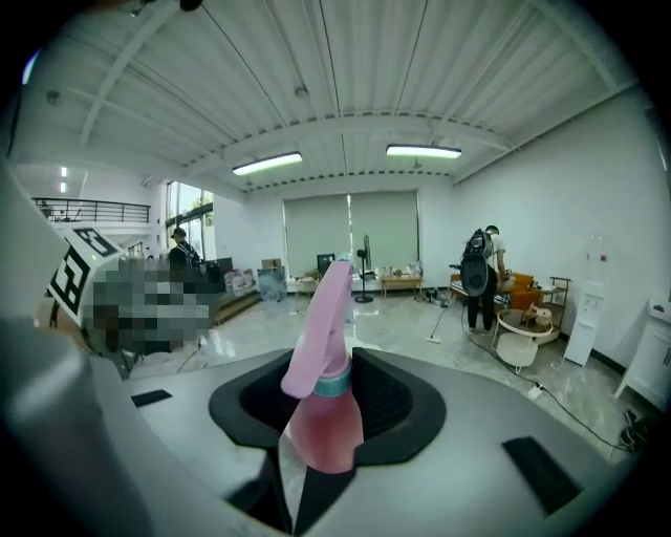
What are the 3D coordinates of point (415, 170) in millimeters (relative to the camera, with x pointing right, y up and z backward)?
(1857, 2275, -3115)

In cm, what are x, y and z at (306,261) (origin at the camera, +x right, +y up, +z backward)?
(-76.6, 16.8, -410.0)

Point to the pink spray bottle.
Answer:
(323, 414)

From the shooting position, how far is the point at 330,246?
399.3 centimetres

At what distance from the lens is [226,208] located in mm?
3947

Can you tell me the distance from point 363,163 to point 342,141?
87.9 cm

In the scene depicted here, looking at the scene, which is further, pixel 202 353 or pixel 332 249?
pixel 332 249

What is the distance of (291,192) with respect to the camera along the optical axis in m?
3.74

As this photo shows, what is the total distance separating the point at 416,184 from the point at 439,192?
0.64 m

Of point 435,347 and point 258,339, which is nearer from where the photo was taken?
point 435,347

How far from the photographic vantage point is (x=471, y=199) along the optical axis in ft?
9.00

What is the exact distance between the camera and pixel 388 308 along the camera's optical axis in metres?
2.83

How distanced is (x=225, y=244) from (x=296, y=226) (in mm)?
2258

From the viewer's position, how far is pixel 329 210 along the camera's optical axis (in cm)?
385.6

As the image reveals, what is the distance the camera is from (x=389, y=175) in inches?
135.04

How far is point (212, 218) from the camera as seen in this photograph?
4.38 metres

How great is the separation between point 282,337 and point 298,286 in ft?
6.44

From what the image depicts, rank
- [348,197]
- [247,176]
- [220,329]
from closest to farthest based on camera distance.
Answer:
[220,329]
[247,176]
[348,197]
